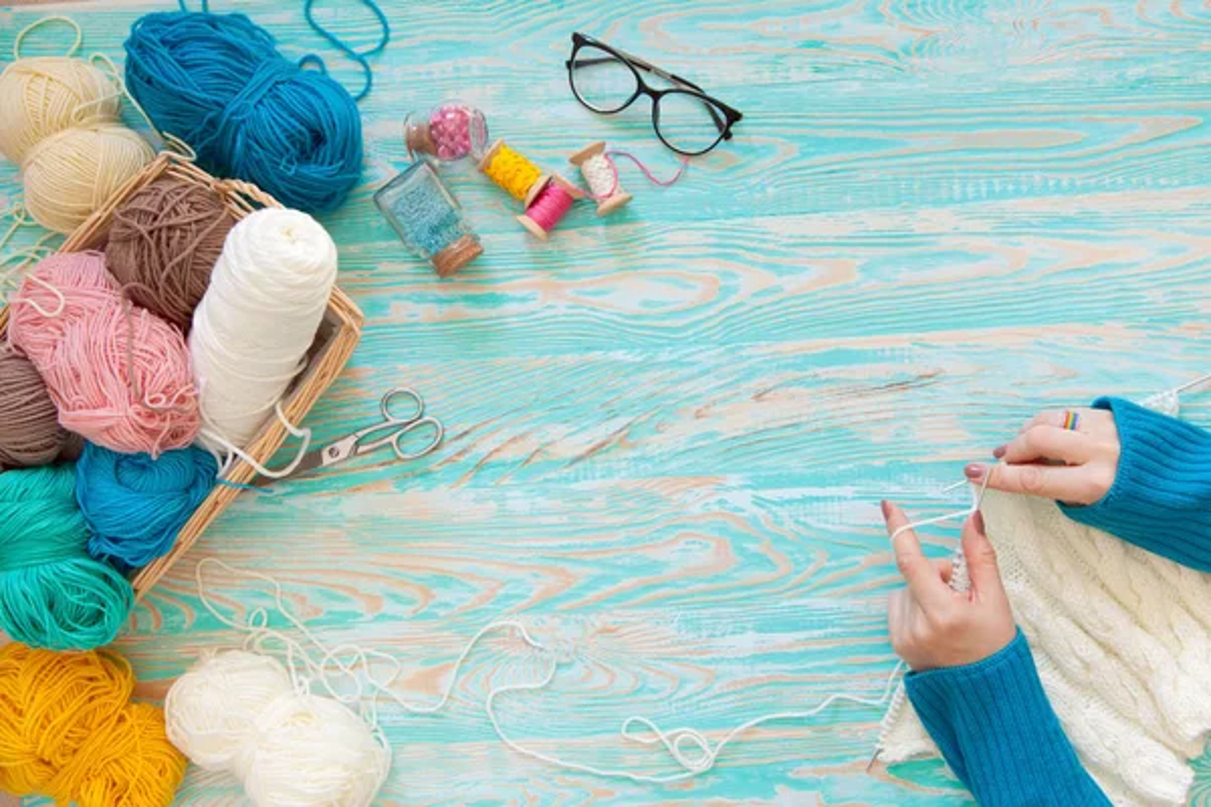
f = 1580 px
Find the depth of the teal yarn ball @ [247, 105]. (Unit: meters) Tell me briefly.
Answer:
Roughly 1.16 metres from the viewpoint.
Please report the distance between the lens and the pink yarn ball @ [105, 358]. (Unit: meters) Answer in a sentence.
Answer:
That's 1.11 metres.
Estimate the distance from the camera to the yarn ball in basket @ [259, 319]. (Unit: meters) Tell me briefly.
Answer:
Around 1.10 metres.
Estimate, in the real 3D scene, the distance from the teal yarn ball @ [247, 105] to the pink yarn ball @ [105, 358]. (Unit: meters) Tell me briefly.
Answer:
roughly 0.21 metres
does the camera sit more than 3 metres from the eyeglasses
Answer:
No
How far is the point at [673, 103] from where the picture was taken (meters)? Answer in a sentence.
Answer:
I'd estimate 1.24 metres.
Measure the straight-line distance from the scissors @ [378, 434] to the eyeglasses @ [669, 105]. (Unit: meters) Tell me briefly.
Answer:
Approximately 0.34 metres.
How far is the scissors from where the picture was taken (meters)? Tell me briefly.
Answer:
Somewhere near 1.24 metres.
